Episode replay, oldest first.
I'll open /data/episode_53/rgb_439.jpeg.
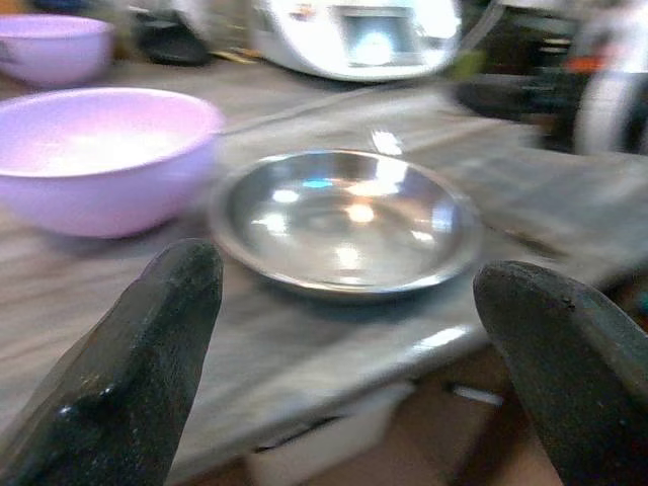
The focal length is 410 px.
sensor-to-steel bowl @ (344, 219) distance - 0.269 m.
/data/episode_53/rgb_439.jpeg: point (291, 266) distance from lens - 0.226 m.
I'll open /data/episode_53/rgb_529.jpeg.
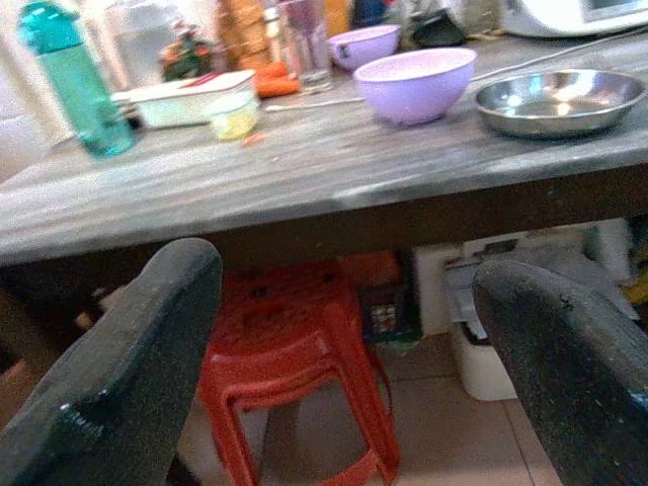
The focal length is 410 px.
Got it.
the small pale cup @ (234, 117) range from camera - 0.544 m.
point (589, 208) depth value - 0.382 m.
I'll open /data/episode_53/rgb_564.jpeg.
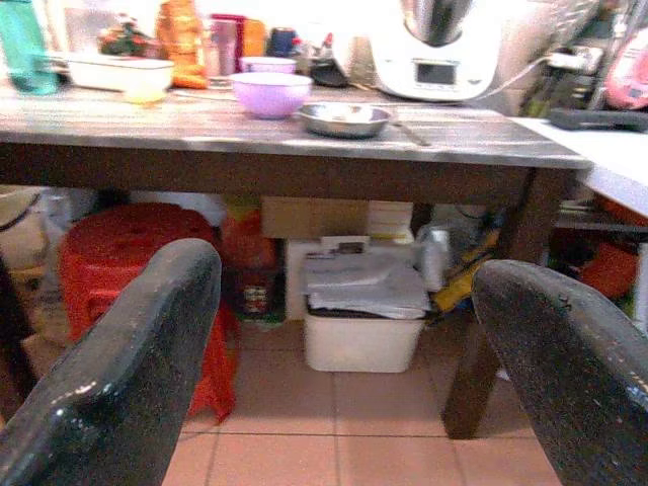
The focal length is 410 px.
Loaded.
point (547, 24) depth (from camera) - 1.040 m.
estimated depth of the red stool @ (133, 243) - 0.815 m.
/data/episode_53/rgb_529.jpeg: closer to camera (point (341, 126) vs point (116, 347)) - Point (116, 347).
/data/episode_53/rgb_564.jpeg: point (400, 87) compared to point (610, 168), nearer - Point (610, 168).
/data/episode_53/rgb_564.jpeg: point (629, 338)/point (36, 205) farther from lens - Point (36, 205).
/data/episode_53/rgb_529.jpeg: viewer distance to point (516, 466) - 0.806 m.
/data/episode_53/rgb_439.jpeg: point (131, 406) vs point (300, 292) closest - Point (131, 406).
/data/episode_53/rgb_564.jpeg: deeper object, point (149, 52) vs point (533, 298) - Point (149, 52).
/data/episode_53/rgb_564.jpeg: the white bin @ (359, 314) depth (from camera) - 1.000 m.
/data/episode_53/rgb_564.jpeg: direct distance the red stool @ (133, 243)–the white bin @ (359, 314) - 0.528 m.
